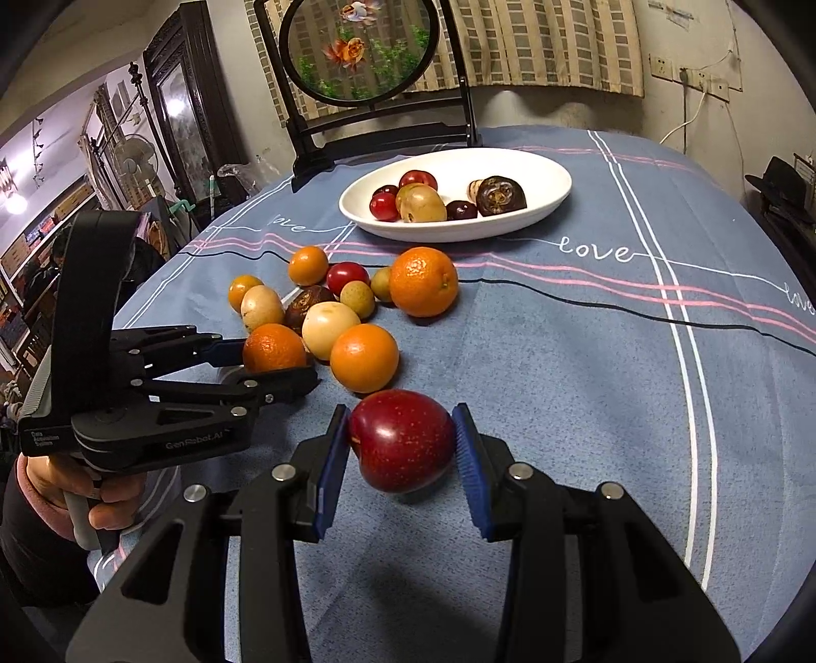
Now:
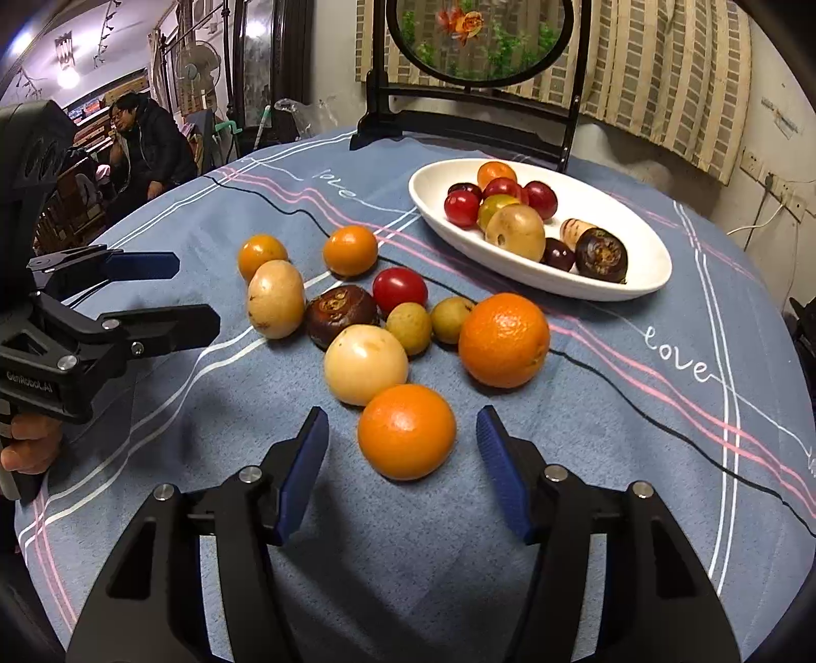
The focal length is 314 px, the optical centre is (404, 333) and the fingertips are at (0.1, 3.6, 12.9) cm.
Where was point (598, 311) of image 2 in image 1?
[511, 242]
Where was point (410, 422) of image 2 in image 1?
[361, 345]
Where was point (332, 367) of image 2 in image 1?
[305, 336]
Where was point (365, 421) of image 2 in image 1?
[332, 357]
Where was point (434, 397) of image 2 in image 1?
[373, 326]
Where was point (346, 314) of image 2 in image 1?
[311, 304]
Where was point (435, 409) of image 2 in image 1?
[377, 333]
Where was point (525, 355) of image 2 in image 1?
[432, 282]
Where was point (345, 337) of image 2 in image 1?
[309, 313]
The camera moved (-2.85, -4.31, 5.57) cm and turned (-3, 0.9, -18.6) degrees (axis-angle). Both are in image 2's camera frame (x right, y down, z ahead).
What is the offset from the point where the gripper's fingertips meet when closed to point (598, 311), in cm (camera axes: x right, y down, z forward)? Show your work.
In image 1: (511, 242)
Lens distortion: too large to triangulate
Depth by eye ≈ 19.4 cm
Right of the camera ≈ 13.9 cm
Down from the camera ≈ -1.5 cm
From the fingertips = (right, down, depth) - fingertips = (13.9, -1.5, 19.4) - (0.1, 3.6, 12.9) = (13.8, -5.1, 6.5) cm
Between the fingers? no
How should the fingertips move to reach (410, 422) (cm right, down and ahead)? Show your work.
In image 1: (361, 345)
Lens distortion: small
Corrected for the turn = (361, 345) rotated by (3, -0.9, 18.6) degrees = (357, 314)
Shift in y = 314 - 422 = -108 px
Pixels from centre = 314 - 333 = -19 px
Depth = (focal length × move down - pixels from centre × move ahead) / shift = (314 × (-4.31) - (-19) × 5.57) / (-108) = (-1353.34 - (-105.83)) / (-108) = -1247.51 / (-108) = 11.6 cm
Right of the camera = (x - centre x) × depth / focal length = (410 - 404) × 11.6 / 314 = 0.2 cm
Down from the camera = (y - centre y) × depth / focal length = (422 - 333) × 11.6 / 314 = 3.3 cm
From the fingertips = (right, down, depth) - fingertips = (0.2, 3.3, 11.6) - (0.1, 3.6, 12.9) = (0.1, -0.3, -1.3) cm
Between the fingers? yes
